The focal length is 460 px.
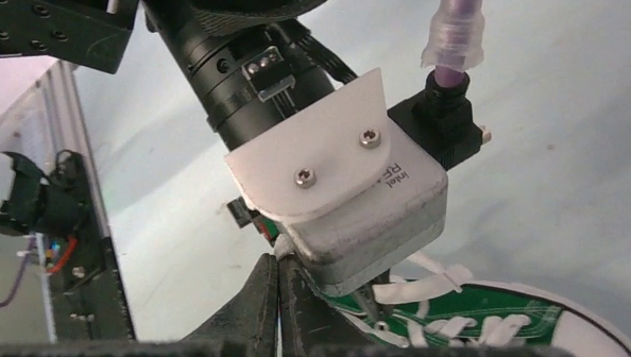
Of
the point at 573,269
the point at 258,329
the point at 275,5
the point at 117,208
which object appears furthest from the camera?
the point at 117,208

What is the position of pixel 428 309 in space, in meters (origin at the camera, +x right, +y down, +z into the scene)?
(0.082, 0.096, 0.334)

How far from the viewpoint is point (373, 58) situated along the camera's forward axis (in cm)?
48.5

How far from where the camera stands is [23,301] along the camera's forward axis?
1.965 ft

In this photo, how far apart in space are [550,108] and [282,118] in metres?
0.293

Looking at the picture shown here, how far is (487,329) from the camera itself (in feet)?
1.013

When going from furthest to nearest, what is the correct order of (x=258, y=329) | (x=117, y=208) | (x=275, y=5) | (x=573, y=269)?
(x=117, y=208), (x=573, y=269), (x=275, y=5), (x=258, y=329)

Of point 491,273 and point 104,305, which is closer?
point 491,273

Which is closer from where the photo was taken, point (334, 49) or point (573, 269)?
point (573, 269)

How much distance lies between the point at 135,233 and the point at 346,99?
49.2cm

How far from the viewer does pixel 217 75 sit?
19.4 cm

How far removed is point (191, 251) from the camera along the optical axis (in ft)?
1.659

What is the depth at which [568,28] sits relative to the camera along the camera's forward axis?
411 millimetres

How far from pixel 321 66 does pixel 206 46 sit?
1.99 inches

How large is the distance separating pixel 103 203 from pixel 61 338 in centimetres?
18.1

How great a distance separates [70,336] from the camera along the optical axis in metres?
0.539

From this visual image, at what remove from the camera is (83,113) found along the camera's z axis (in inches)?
26.90

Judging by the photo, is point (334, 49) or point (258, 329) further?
point (334, 49)

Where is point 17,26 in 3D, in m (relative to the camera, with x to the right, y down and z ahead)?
(-0.113, -0.058, 0.167)

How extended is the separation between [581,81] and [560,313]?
19.4 centimetres

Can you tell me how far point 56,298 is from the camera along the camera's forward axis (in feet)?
1.874

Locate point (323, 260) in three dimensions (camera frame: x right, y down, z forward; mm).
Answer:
(2, 22, 121)

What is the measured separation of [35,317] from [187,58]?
1.818 ft
